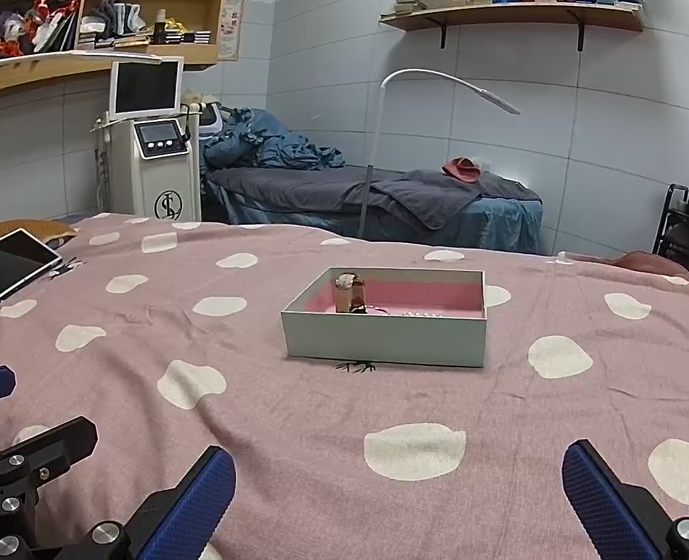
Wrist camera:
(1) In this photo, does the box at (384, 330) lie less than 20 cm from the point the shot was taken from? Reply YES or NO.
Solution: NO
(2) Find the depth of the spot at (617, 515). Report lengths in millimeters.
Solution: 64 mm
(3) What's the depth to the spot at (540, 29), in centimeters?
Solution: 131.9 cm
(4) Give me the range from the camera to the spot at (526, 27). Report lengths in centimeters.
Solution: 136.3 cm
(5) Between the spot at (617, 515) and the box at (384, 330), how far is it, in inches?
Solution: 12.2 in
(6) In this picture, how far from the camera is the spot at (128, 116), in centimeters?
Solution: 149.8 cm
